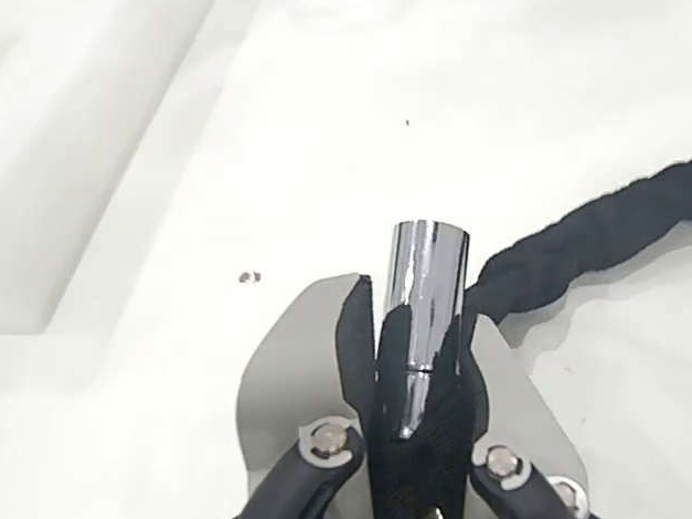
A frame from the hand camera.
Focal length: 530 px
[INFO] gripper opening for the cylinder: 1.8 cm
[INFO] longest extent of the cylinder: 5.1 cm
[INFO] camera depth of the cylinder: 12.0 cm
